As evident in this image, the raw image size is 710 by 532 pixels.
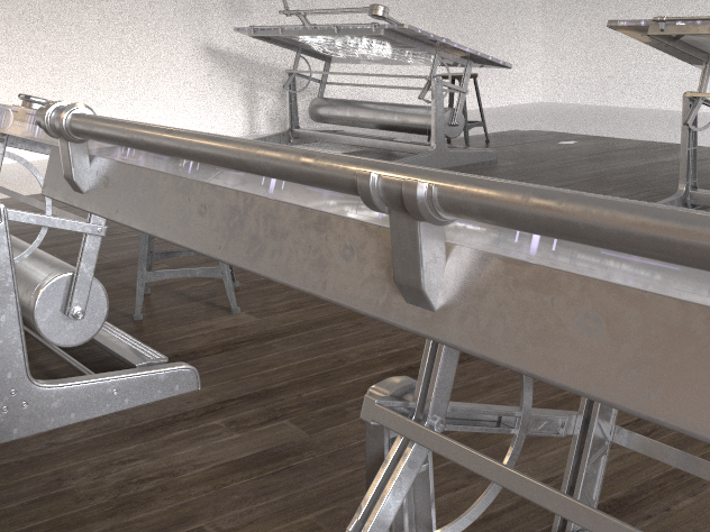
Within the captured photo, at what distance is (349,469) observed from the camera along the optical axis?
221cm

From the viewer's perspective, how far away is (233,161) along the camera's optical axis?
49cm

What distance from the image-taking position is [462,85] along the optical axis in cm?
633

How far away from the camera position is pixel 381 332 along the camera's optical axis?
312cm

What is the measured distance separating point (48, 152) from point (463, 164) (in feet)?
13.8

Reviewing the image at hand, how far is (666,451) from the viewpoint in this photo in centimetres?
117

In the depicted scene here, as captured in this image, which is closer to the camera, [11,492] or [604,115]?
[11,492]

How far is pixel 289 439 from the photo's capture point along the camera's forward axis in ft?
7.80

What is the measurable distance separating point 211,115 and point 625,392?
805 cm

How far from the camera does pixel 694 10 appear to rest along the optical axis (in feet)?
28.4

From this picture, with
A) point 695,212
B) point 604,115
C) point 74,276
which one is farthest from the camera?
point 604,115

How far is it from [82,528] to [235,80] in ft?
21.5

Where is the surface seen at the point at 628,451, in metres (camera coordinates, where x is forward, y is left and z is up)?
(2.24, -0.61, -0.41)

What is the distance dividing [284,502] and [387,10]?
4.11m

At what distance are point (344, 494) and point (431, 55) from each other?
474 cm

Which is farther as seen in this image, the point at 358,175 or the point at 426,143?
the point at 426,143

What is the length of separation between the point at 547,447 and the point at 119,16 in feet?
20.3

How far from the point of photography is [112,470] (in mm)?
2252

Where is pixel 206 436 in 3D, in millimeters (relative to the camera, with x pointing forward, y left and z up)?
(2414, 356, -405)

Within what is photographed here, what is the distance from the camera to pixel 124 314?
11.2 feet

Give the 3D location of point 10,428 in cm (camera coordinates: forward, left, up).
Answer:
(242, 83, -39)

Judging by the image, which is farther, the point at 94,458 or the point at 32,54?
the point at 32,54

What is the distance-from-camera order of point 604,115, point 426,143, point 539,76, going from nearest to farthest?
point 426,143 < point 604,115 < point 539,76
